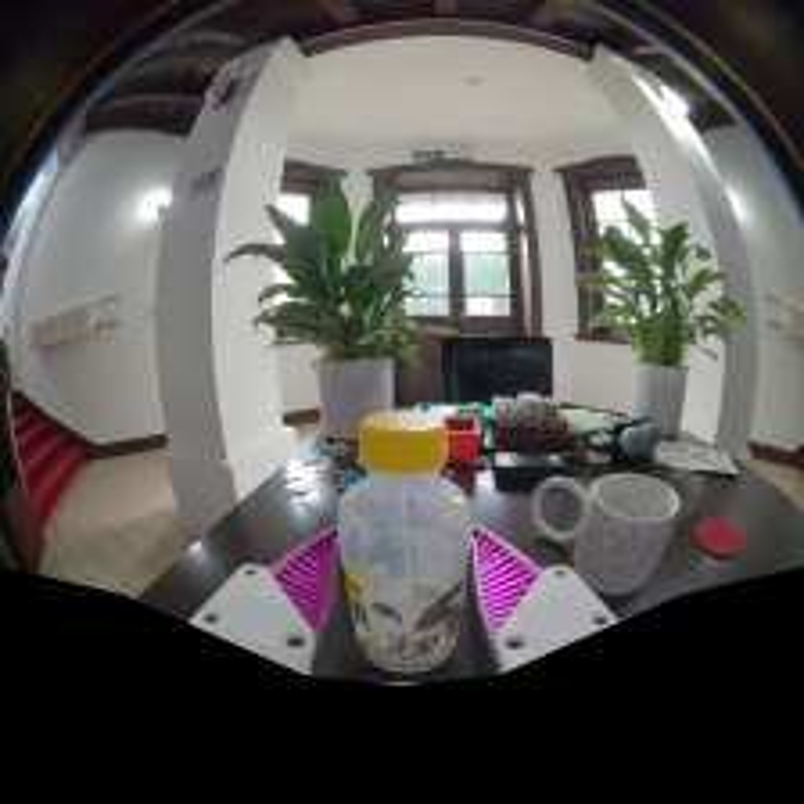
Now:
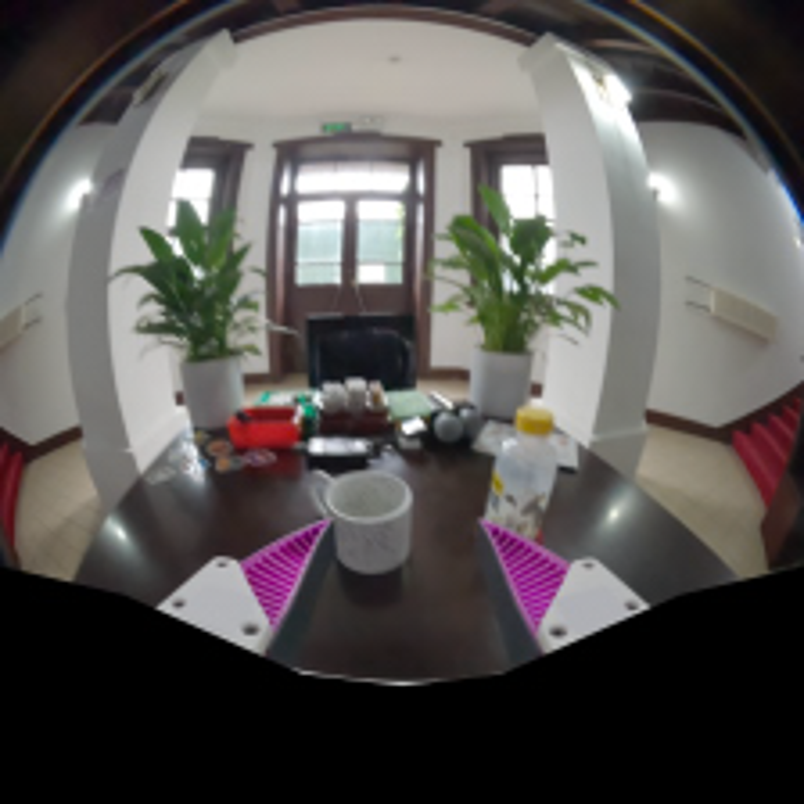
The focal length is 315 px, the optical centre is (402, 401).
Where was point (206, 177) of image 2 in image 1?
[301, 203]
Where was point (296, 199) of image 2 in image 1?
[397, 229]
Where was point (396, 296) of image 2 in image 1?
[506, 328]
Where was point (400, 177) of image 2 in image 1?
[498, 207]
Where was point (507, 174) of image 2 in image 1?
[599, 200]
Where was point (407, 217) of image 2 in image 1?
[510, 248]
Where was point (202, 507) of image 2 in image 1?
hidden
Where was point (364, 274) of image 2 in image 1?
[472, 307]
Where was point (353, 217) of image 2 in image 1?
[457, 248]
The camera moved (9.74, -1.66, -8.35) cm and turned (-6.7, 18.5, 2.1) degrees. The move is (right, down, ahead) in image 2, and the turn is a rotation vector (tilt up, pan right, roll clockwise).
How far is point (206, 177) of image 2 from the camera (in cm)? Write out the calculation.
In image 1: (301, 203)
Lens distortion: too large to triangulate
Depth ≈ 235.7 cm
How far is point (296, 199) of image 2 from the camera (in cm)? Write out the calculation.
In image 1: (397, 229)
Lens distortion: too large to triangulate
Depth ≈ 306.1 cm
